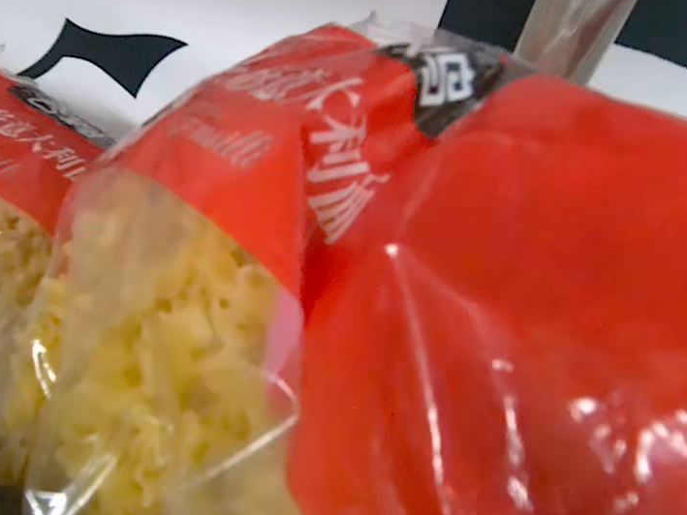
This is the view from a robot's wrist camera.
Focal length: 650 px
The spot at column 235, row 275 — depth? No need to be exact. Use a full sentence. Relative to the camera, the spot at column 235, row 275 sits at a depth of 9 cm.
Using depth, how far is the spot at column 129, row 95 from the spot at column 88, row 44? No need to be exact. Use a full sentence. The vector from the spot at column 129, row 95 to the spot at column 88, row 44 has a length of 4 cm.
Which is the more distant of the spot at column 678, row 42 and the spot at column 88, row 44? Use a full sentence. Comparing how far the spot at column 678, row 42 and the spot at column 88, row 44 are from the camera, the farther is the spot at column 88, row 44.
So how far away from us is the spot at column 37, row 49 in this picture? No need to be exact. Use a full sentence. From the viewpoint of this photo, the spot at column 37, row 49 is 42 cm away.
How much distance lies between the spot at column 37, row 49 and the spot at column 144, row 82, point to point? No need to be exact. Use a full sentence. A string stretched from the spot at column 37, row 49 to the spot at column 144, row 82 would measure 9 cm.
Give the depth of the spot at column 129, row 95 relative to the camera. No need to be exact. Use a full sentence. The z-distance from the camera to the spot at column 129, row 95 is 40 cm.
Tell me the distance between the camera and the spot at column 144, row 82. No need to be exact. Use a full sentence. The camera is separated from the spot at column 144, row 82 by 39 cm.
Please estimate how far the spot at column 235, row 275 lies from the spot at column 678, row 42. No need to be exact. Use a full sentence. The 3D distance between the spot at column 235, row 275 and the spot at column 678, row 42 comes to 23 cm.
